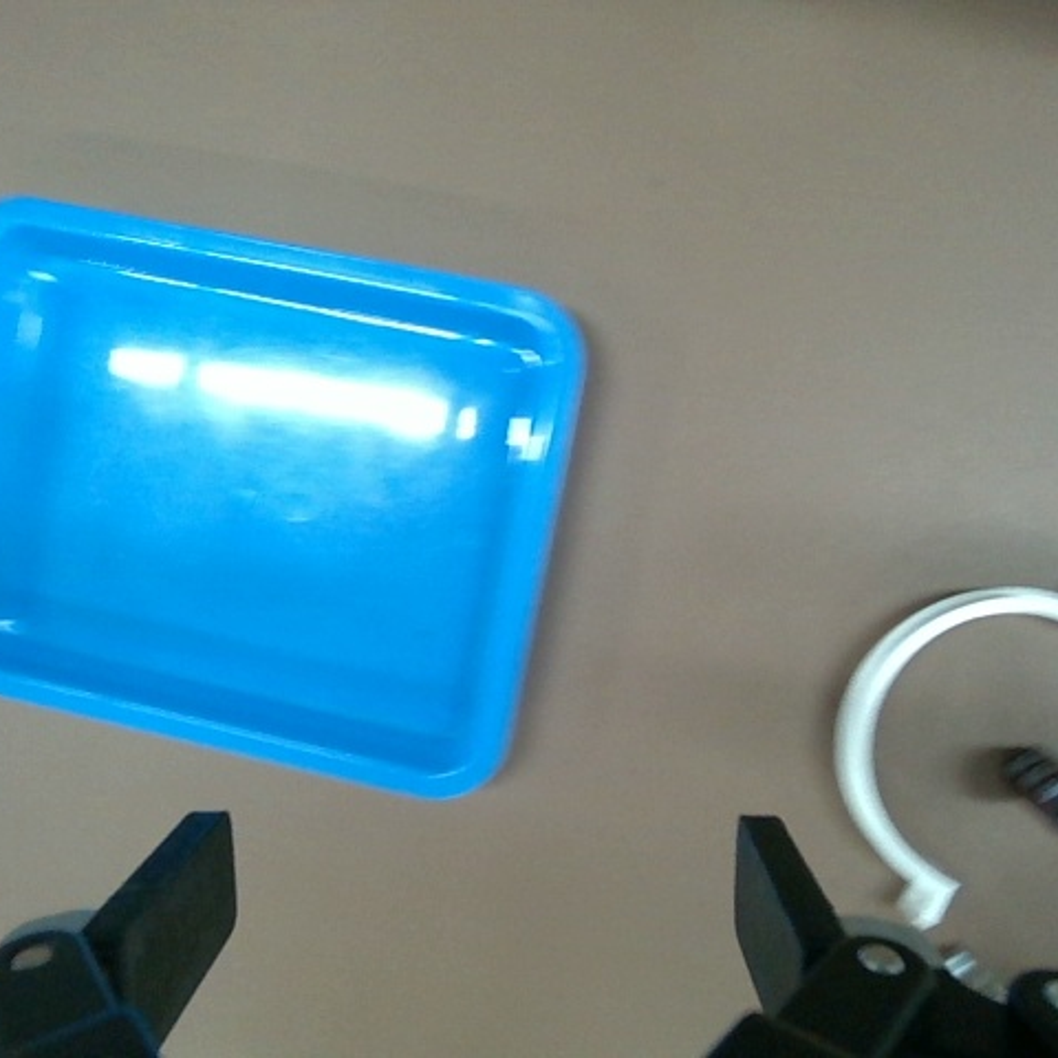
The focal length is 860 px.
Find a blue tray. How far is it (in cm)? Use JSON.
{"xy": [245, 474], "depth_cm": 46.3}
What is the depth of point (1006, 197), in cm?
42.0
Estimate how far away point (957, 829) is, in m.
0.45
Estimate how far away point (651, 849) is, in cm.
46.2
